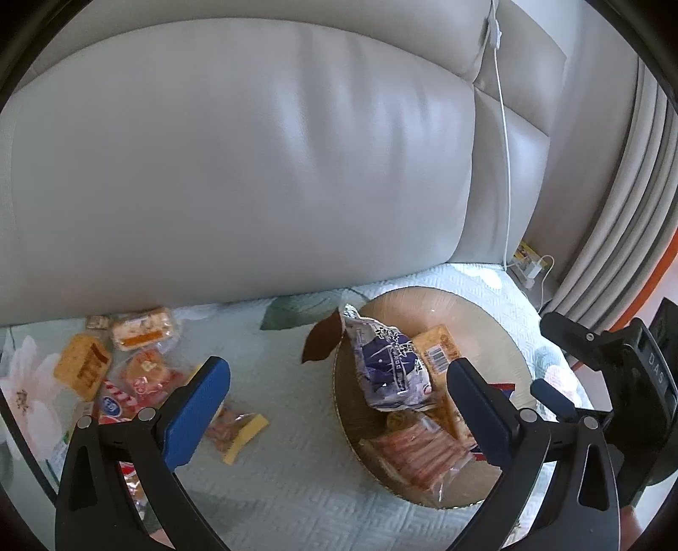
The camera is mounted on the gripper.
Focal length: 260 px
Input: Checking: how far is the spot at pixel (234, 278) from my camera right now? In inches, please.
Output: 11.7 inches
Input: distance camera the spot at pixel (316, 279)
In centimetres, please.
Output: 34.8 centimetres
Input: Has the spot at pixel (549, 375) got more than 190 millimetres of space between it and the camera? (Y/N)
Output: Y
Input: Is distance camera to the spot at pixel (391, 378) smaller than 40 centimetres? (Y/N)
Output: Y
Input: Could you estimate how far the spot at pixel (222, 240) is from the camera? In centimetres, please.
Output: 25.7 centimetres
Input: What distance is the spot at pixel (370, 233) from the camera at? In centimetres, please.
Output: 33.0 centimetres
